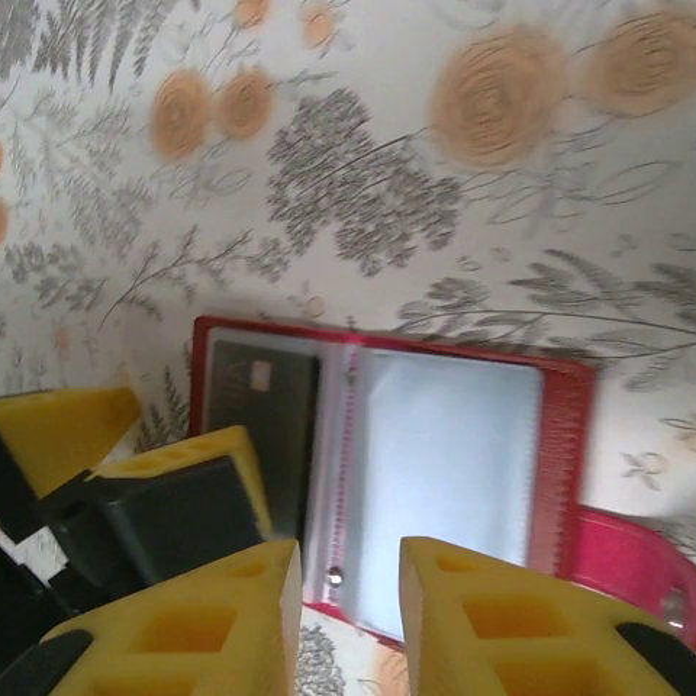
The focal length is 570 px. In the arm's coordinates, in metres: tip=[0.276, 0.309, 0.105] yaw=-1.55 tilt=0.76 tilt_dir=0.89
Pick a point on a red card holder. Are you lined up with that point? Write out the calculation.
Red card holder: pixel (589, 547)
Going straight down, the gripper lands at: (525, 473)
Error right in the image ~ 0.017 m
Error up in the image ~ -0.019 m
Image right, in the arm's axes = (cos(yaw), sin(yaw)) = (cos(-1.55), sin(-1.55)) = (0.021, -1.000)
Image up, in the arm's axes = (-sin(yaw), cos(yaw)) = (1.000, 0.021)
Move = error right * image right + error up * image up = 0.017 * (0.021, -1.000) + (-0.019) * (1.000, 0.021) = (-0.019, -0.017) m
New position = tip + move = (0.276, 0.309) + (-0.019, -0.017) = (0.257, 0.292) m
Distance to move = sqrt((-0.019)**2 + (-0.017)**2) = 0.025 m
Lined up (within 0.02 m)? 0.025 >= 0.02, so no
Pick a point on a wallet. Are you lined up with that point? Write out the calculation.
Wallet: pixel (389, 438)
Going straight down, the gripper lands at: (525, 473)
Error right in the image ~ -0.046 m
Error up in the image ~ 0.007 m
Image right, in the arm's axes = (cos(yaw), sin(yaw)) = (cos(-1.55), sin(-1.55)) = (0.021, -1.000)
Image up, in the arm's axes = (-sin(yaw), cos(yaw)) = (1.000, 0.021)
Move = error right * image right + error up * image up = -0.046 * (0.021, -1.000) + 0.007 * (1.000, 0.021) = (0.006, 0.046) m
New position = tip + move = (0.276, 0.309) + (0.006, 0.046) = (0.282, 0.355) m
Distance to move = sqrt(0.006**2 + 0.046**2) = 0.046 m
Lined up (within 0.02 m)? 0.046 >= 0.02, so no
